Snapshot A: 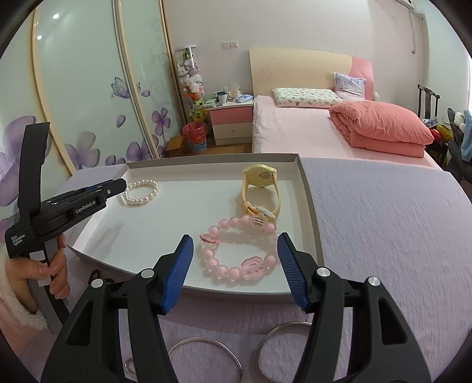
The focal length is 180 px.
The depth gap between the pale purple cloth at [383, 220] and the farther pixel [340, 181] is 2.8 in.
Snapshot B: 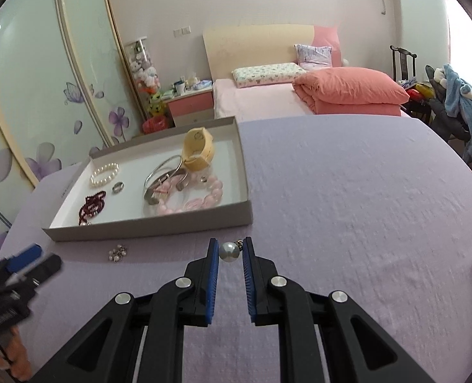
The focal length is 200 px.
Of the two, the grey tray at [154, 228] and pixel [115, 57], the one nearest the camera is the grey tray at [154, 228].
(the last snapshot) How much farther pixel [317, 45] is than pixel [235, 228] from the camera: 54.9 in.
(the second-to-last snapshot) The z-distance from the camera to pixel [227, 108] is 67.4 in.
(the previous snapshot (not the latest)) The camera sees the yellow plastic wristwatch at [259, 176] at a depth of 9.7 in.
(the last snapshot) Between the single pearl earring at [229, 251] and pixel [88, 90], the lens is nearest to the single pearl earring at [229, 251].
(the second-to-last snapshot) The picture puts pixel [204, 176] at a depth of 11.9 in.
